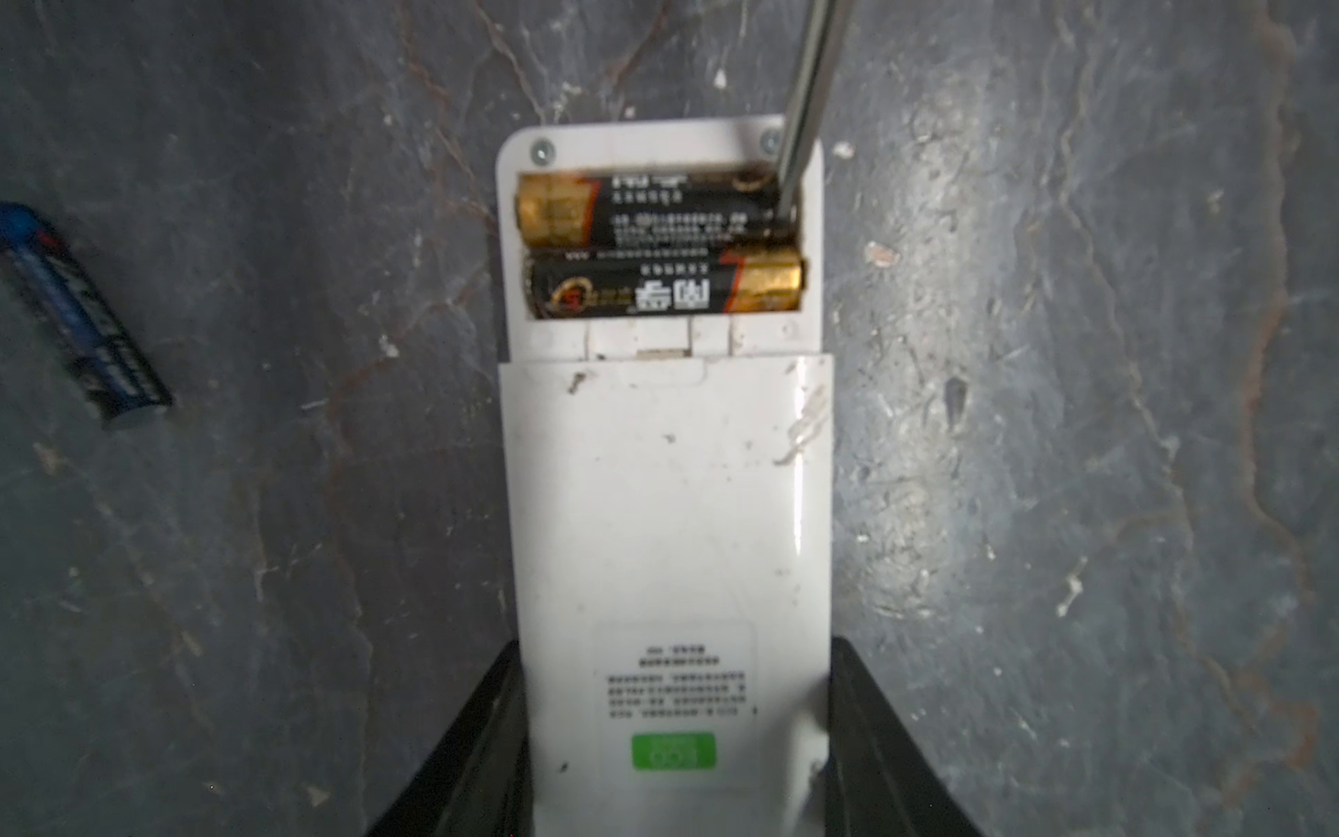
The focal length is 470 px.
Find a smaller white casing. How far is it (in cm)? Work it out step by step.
Position in the image: (667, 420)
Endpoints: (507, 481), (831, 475)
Size in the image = sqrt((831 - 507)^2 + (481 - 475)^2) = 324 px
Actual size ≈ 5.4 cm
Distance from the camera = focal length * actual size / size in the image = 470 * 5.4 / 324 = 7.8 cm
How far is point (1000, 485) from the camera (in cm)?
9.3
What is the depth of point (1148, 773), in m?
0.099
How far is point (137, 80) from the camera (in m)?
0.089
